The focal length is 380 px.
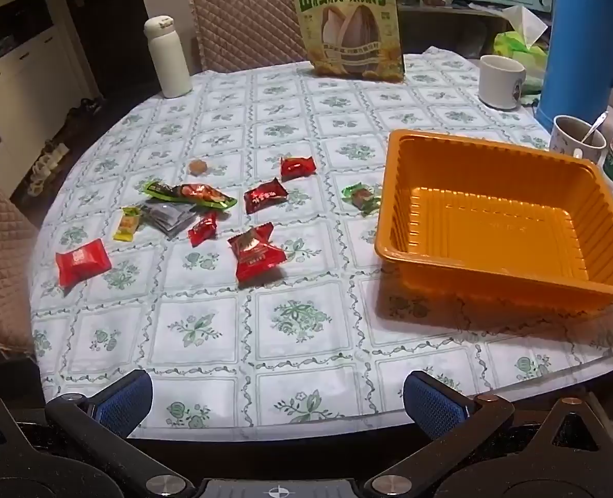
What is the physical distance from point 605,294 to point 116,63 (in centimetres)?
352.2

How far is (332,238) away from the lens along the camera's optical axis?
1.359 ft

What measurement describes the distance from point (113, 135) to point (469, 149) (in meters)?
0.643

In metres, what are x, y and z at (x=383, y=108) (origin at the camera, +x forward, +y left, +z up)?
(0.624, -0.133, 0.241)

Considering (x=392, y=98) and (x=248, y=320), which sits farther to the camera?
(x=392, y=98)

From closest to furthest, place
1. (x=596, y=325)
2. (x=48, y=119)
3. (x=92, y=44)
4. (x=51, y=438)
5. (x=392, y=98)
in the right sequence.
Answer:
(x=51, y=438) → (x=596, y=325) → (x=392, y=98) → (x=48, y=119) → (x=92, y=44)

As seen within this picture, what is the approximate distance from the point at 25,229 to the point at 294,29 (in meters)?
1.146

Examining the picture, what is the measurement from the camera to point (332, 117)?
61.2 centimetres

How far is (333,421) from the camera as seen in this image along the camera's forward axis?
28.3cm

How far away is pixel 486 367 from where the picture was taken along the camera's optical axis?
0.970 feet

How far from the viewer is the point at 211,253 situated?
0.418 meters

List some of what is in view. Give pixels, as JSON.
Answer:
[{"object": "empty orange tray", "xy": [506, 263]}]

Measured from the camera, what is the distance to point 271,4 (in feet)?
3.906

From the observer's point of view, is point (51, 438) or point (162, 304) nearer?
point (51, 438)

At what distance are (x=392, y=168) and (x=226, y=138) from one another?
31.2cm

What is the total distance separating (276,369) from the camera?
12.39 inches

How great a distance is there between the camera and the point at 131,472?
55 millimetres

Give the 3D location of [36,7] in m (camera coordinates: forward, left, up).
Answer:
(2.015, 2.020, 1.965)
